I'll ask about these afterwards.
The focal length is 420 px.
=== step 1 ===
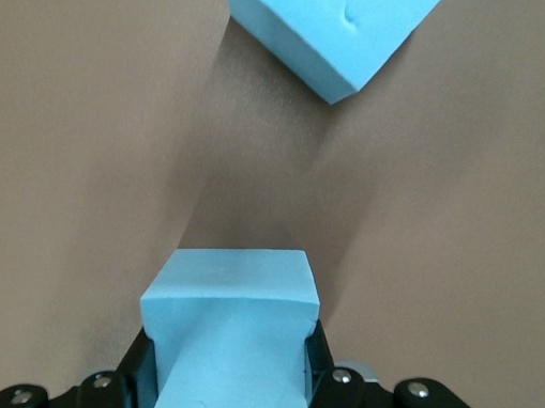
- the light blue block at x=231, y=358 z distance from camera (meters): 0.140
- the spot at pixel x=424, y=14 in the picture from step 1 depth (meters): 0.124
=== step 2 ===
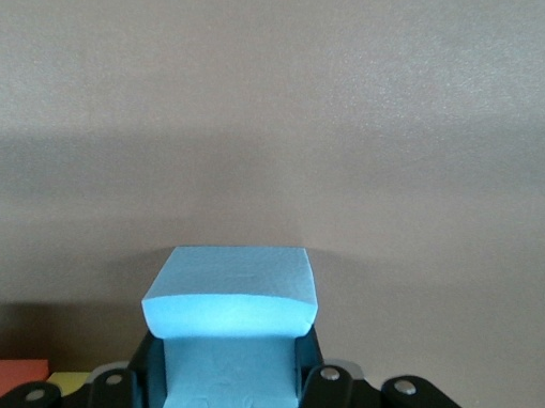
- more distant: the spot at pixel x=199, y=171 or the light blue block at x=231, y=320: spot at pixel x=199, y=171
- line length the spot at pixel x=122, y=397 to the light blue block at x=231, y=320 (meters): 0.039
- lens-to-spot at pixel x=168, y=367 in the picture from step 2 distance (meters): 0.137
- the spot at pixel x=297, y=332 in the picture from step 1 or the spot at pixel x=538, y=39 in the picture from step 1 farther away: spot at pixel x=538, y=39 in the picture from step 1
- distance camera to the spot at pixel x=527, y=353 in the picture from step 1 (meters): 0.206
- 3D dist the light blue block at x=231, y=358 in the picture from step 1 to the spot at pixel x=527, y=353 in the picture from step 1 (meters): 0.154
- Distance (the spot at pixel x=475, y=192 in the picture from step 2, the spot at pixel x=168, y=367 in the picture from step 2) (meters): 0.150
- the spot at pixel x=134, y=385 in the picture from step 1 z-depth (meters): 0.120
